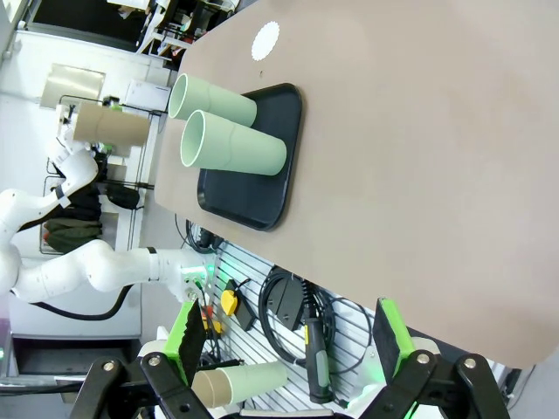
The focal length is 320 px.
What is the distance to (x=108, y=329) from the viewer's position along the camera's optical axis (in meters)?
4.30

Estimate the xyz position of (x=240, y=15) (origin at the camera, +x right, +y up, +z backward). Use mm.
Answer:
(-107, 542, -724)

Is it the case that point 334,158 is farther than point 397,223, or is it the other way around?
point 334,158

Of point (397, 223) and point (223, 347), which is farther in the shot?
point (223, 347)

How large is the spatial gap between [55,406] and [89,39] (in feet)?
16.58

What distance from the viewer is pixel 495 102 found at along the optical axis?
26.7 cm

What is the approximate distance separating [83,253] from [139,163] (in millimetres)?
3584

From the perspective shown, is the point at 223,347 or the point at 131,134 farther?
the point at 223,347

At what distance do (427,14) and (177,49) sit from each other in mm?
3444

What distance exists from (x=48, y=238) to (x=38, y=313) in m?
1.34

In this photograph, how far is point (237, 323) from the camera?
86.9 cm

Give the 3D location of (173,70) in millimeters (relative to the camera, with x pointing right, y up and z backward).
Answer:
(-1371, 1885, -3594)

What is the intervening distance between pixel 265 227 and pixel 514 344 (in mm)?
409

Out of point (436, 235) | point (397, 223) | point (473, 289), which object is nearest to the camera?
point (473, 289)

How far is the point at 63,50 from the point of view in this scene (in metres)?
3.07

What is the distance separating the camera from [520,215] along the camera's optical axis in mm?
248

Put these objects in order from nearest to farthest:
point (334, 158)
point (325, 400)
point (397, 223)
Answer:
point (397, 223), point (334, 158), point (325, 400)

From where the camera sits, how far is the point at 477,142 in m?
0.29

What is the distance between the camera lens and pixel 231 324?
34.98 inches

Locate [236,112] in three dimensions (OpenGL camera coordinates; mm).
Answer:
(-86, 204, -585)

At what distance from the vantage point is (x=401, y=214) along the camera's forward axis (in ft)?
1.17

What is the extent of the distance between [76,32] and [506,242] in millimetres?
4843

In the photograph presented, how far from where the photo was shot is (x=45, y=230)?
11.013 feet
